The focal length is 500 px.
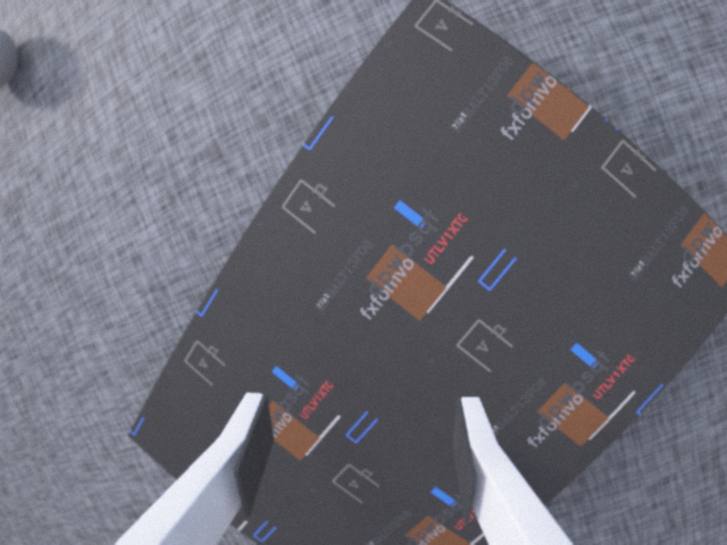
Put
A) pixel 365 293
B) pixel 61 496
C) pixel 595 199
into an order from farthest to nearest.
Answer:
pixel 61 496 > pixel 365 293 > pixel 595 199

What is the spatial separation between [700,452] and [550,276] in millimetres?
144

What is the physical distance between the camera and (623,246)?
0.487ft

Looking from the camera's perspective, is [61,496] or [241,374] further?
[61,496]

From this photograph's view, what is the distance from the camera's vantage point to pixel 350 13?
0.20 m

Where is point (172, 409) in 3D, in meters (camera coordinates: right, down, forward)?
(-0.084, 0.059, 0.200)

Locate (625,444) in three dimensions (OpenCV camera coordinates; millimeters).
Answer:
(125, 83, 205)

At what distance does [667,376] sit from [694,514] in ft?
0.41

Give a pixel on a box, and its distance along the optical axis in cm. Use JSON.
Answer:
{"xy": [443, 294], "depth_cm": 16.5}

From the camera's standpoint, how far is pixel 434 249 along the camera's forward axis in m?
0.16

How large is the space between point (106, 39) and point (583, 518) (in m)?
0.36

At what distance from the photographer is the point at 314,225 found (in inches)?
6.73

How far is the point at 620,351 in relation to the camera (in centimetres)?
15.4

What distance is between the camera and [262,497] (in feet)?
0.65

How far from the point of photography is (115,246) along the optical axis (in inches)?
9.75

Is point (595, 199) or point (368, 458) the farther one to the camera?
point (368, 458)

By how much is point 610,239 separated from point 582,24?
0.327 ft

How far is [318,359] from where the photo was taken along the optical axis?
180 millimetres
